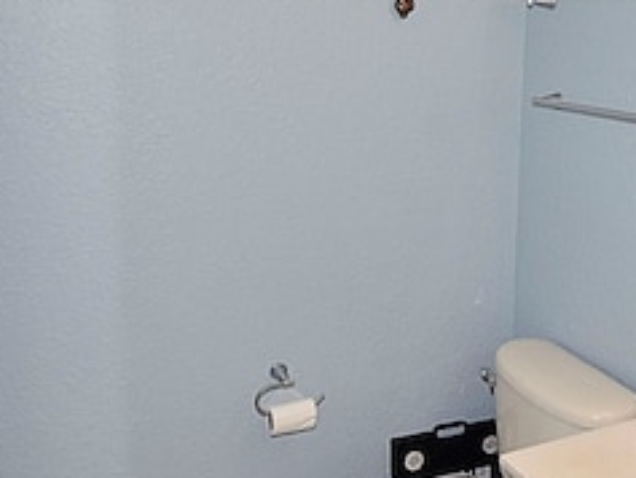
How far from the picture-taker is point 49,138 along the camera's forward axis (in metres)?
2.19

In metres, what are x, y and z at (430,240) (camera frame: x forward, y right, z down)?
(2.58, 0.32, 0.00)

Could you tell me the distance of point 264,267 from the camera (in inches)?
95.6

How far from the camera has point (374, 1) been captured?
240cm

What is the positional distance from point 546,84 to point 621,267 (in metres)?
0.57

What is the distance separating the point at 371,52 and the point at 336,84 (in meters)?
0.13

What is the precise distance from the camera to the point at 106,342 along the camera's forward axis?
2.33 m

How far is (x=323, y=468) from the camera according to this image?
2600 mm

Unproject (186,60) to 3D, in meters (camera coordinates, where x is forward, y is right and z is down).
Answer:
(2.26, -0.29, -0.42)

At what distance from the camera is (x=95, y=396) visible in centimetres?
234

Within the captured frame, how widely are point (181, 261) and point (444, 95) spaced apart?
816 millimetres

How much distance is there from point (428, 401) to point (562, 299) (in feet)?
1.67

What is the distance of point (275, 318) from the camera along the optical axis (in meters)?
2.47

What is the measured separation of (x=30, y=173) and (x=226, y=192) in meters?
0.43

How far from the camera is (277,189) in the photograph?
2400 mm

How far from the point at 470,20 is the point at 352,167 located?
0.52 m

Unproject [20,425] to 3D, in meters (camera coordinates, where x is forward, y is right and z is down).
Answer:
(2.29, -0.66, 0.43)

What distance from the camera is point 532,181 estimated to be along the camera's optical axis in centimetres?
256
